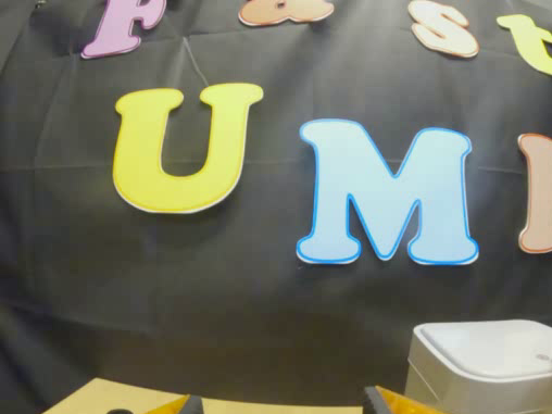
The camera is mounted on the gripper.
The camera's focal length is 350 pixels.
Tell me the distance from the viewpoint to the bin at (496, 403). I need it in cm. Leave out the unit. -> 22.7
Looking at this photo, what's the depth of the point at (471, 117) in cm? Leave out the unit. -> 77.0
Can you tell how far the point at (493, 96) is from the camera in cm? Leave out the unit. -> 77.9
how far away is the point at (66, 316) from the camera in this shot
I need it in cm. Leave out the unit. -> 74.0
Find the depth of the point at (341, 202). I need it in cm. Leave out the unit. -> 73.3
